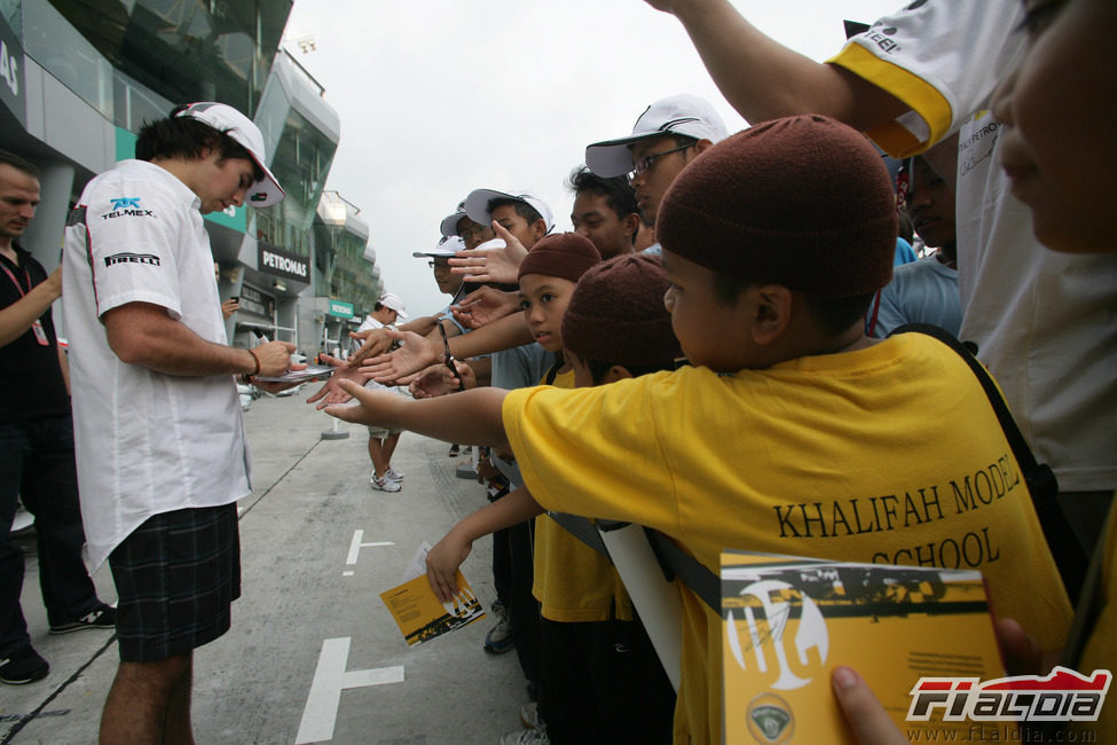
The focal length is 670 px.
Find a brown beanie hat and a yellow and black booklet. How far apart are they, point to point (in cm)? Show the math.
Brown beanie hat: pixel (786, 209), depth ~ 51.9 cm
Yellow and black booklet: pixel (842, 632), depth ~ 42.8 cm
Offset across the image ~ 29.3 cm
Depth offset = 51.9 - 42.8 = 9.1 cm
Distance = sqrt(offset across the image**2 + depth offset**2) = sqrt(29.3**2 + 9.1**2) = 30.7 cm
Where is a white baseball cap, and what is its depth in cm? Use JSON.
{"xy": [658, 126], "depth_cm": 123.9}
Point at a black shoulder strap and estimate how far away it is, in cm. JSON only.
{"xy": [1028, 465], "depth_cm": 57.0}
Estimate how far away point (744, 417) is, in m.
0.529
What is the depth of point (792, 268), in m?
0.529
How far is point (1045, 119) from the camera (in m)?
0.419
